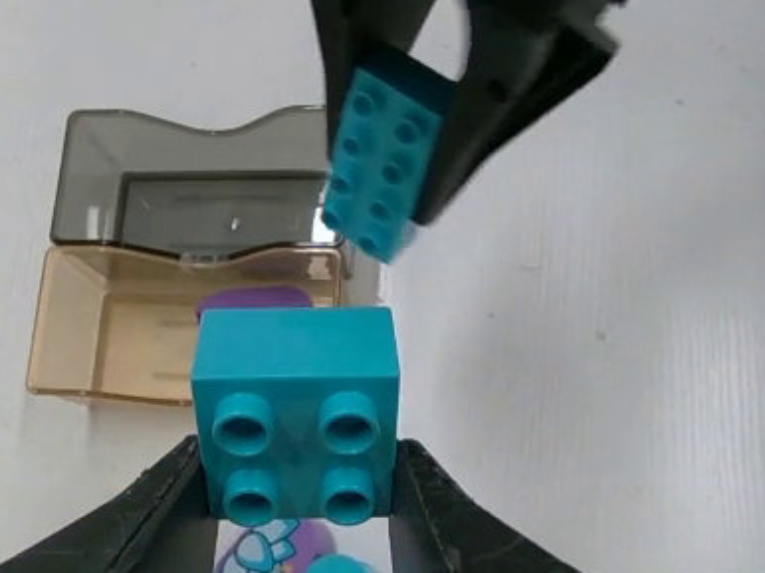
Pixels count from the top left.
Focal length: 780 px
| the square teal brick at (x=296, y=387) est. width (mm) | 31 |
